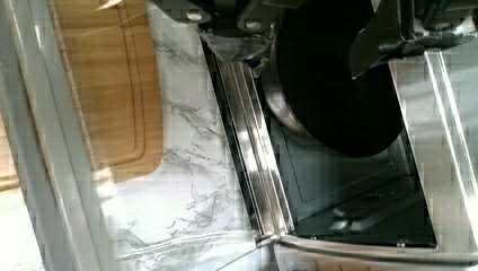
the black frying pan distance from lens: 0.366 m
